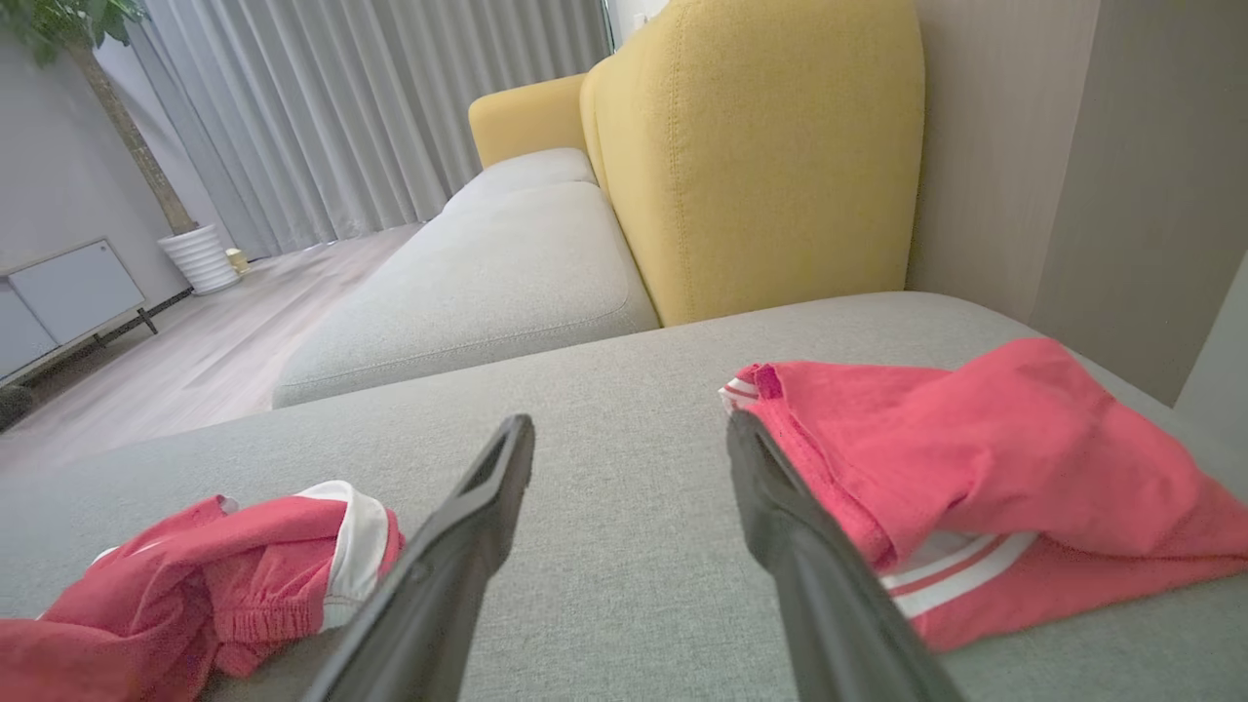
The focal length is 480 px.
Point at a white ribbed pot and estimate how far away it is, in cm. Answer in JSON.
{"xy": [197, 252], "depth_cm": 285.3}
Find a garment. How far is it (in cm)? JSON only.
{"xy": [1029, 510], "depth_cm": 18.5}
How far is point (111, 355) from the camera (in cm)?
222.4
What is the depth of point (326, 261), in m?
3.05
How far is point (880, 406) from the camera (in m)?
0.27
